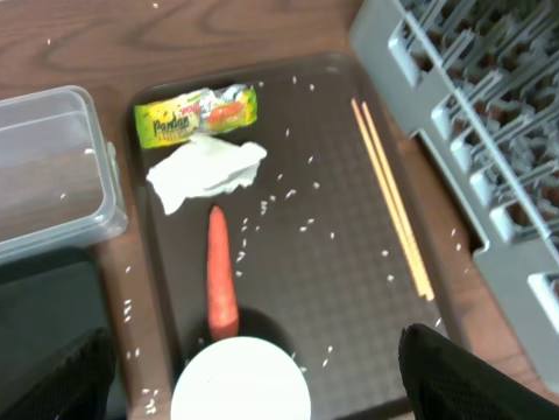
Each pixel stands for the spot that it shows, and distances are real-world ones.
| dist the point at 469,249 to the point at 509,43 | 270 millimetres. |
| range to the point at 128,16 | 470 millimetres. |
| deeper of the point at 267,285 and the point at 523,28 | The point at 523,28. |
